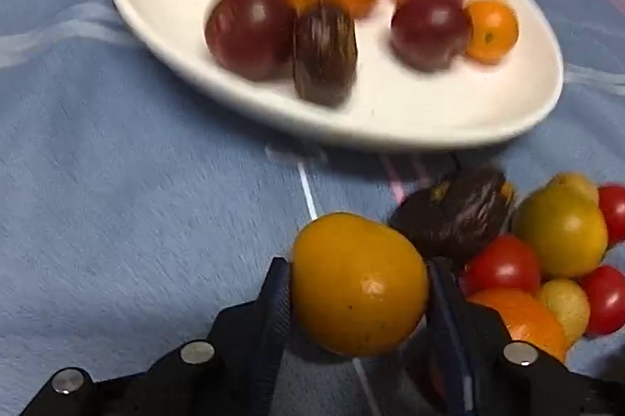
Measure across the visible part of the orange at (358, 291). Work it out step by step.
True size ≈ 3.8 cm
Endpoints: (356, 215), (361, 356)
Size in the image = sqrt((361 - 356)^2 + (356 - 215)^2) = 141 px
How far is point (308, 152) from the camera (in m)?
0.173
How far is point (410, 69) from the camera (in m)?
0.221
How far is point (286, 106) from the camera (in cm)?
13.6
